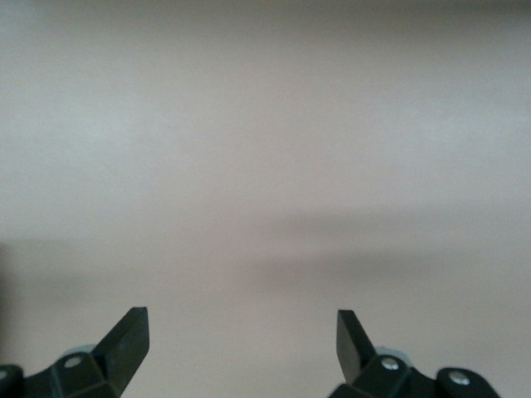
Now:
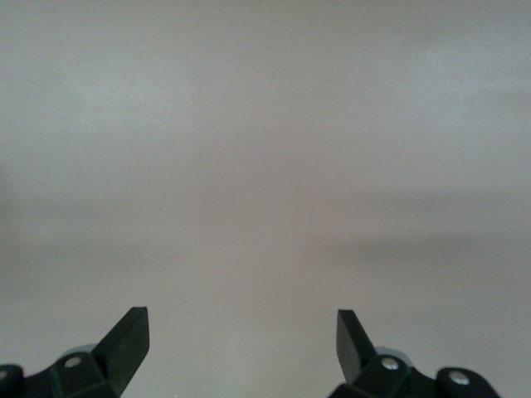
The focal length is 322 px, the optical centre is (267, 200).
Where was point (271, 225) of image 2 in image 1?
[380, 296]
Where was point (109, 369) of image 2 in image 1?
on the gripper
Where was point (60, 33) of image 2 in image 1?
[161, 98]
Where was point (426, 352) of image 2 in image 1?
out of view
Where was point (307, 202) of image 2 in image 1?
[416, 270]
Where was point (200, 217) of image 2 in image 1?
[304, 292]
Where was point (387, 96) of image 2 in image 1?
[492, 163]
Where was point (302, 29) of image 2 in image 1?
[413, 99]
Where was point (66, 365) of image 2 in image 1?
on the gripper
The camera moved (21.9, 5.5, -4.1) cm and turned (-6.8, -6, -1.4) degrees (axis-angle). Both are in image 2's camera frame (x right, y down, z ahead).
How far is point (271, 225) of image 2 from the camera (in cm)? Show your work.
Same point in image 1: (380, 296)
Lens distortion: small
Corrected for the turn = (380, 296) rotated by (6.8, 6, 1.4) degrees = (414, 262)
Disparity in x = 414 - 271 = 143 px
Pixels from centre = 414 - 267 = 147 px
Depth = (focal length * move right - pixels from centre * move ahead) / disparity = (322 * 21.9 - 147 * (-4.1)) / 143 = (7051.8 - (-602.7)) / 143 = 7654.5 / 143 = 53.5 cm
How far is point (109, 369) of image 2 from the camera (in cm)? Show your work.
Same point in image 1: it moves with the camera, so can't triangulate
Depth by eye ~ 11.4 cm
